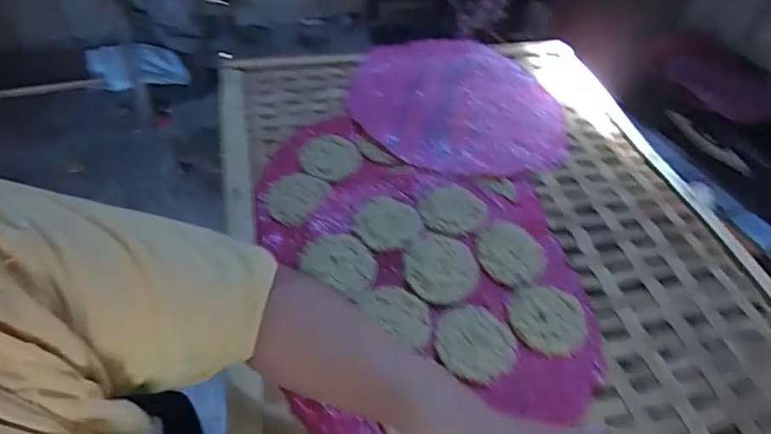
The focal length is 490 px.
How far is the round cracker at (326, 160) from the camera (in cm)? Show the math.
Opposite edges: (298, 158), (362, 158)
Real span ≈ 8.7 cm
Span in pixels = 362 - 298 = 64 px
Distance = focal length · real span / span in pixels = 490 · 8.7 / 64 = 66.6 cm
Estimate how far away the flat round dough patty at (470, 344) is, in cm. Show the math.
Opposite edges: (433, 343), (517, 343)
Real span ≈ 8.3 cm
Span in pixels = 517 - 433 = 84 px
Distance = focal length · real span / span in pixels = 490 · 8.3 / 84 = 48.4 cm
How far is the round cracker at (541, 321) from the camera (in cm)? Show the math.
Opposite edges: (508, 320), (587, 320)
Real span ≈ 8.3 cm
Span in pixels = 587 - 508 = 79 px
Distance = focal length · real span / span in pixels = 490 · 8.3 / 79 = 51.5 cm
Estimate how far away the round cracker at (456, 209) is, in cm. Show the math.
Opposite edges: (418, 209), (487, 209)
Real span ≈ 8.4 cm
Span in pixels = 487 - 418 = 69 px
Distance = focal length · real span / span in pixels = 490 · 8.4 / 69 = 59.7 cm
